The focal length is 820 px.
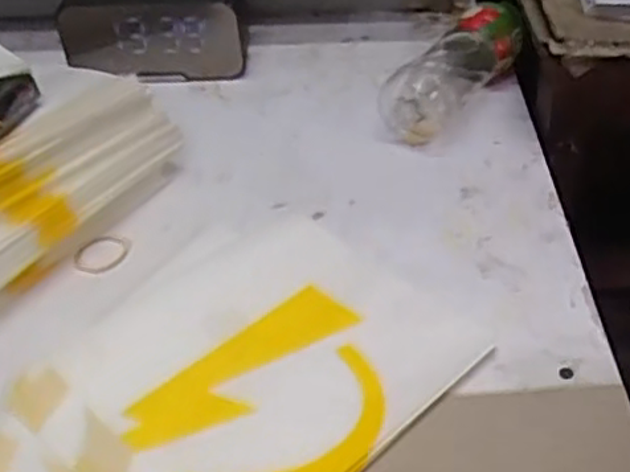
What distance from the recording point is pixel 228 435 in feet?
1.395

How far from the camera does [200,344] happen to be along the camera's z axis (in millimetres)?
477

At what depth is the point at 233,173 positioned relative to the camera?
0.611 m

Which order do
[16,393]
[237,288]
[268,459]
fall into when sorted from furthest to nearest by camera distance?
[237,288]
[16,393]
[268,459]

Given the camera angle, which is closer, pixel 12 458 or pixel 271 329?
pixel 12 458

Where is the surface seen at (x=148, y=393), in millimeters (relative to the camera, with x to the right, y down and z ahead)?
(-84, 81, 453)

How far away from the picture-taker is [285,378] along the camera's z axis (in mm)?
452

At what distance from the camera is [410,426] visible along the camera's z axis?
1.376ft

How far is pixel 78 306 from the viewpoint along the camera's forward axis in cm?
51.6

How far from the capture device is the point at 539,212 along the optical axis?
0.552 metres

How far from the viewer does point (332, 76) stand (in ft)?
2.361

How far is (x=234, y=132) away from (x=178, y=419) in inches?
10.84

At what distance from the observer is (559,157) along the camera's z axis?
618mm

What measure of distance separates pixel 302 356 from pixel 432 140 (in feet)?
0.750

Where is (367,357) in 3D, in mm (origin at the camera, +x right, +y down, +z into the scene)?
(29, 66, 453)

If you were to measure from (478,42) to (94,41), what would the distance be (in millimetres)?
318

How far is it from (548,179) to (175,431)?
1.024 feet

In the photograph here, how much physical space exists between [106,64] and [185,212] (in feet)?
0.704

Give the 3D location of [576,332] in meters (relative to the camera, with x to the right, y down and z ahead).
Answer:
(0.151, 0.057, 0.464)

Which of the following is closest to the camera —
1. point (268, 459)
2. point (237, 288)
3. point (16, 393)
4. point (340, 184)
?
point (268, 459)

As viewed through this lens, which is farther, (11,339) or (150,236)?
(150,236)

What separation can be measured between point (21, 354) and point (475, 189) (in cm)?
30.2

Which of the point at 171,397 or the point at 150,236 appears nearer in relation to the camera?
the point at 171,397
